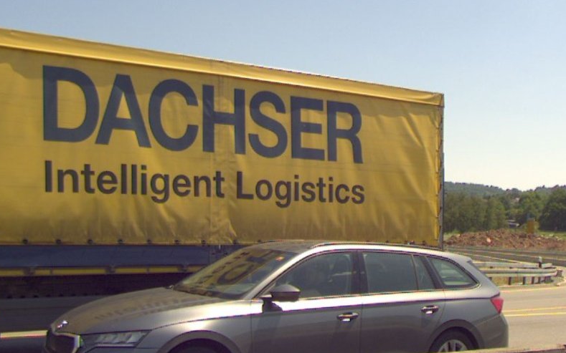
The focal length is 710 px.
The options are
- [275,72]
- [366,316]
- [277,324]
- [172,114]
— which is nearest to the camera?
[277,324]

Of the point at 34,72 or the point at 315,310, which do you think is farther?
the point at 34,72

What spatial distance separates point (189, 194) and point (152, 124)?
0.92 m

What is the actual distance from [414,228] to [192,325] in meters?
5.86

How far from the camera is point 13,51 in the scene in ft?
25.8

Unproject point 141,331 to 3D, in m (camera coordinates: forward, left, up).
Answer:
(5.35, 1.08, -1.14)

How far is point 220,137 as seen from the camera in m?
8.98

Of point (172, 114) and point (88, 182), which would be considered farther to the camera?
point (172, 114)

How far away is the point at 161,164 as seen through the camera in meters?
8.56

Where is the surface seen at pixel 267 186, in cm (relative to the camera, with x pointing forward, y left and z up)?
(919, 20, -13)

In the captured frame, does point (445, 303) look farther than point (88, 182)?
No

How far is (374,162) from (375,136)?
364 millimetres

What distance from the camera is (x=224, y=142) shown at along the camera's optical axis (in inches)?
355

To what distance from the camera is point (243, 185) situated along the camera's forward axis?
9148mm

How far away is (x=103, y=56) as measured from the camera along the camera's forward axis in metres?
8.39

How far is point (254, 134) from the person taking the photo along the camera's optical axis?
9260 millimetres

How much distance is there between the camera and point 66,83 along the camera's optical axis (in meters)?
8.12

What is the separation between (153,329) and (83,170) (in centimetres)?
311

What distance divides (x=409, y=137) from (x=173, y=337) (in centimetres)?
610

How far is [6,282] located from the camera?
8300 millimetres

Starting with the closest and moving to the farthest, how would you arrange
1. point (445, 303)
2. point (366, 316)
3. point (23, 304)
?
point (366, 316)
point (445, 303)
point (23, 304)

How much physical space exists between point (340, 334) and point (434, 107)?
5.71 meters

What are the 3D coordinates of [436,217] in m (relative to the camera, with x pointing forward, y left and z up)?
(10.75, -2.35, -0.60)
